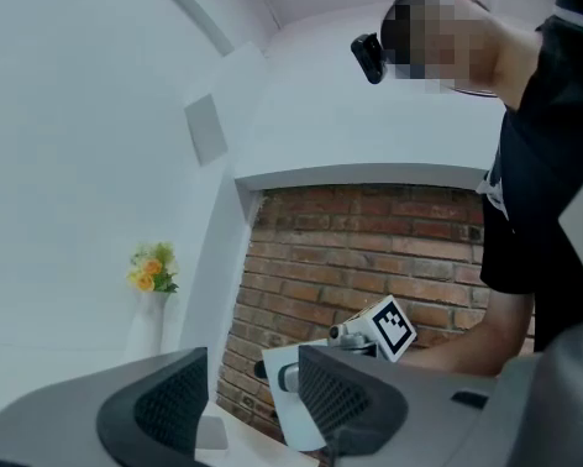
The spot at (195, 183) sits 0.62 meters from the camera.
The spot at (253, 203) is at a depth of 0.72 meters.
The distance between the lens and the spot at (125, 252) is 0.40 meters.
The spot at (355, 169) appears at a camera distance of 0.51 meters.
Of the spot at (411, 377) and the spot at (326, 300), the one farther from the camera is the spot at (326, 300).
The spot at (383, 315) lies at roughly 0.21 meters from the camera.
A string stretched from the spot at (253, 203) to the spot at (355, 169) would measure 0.38 meters.
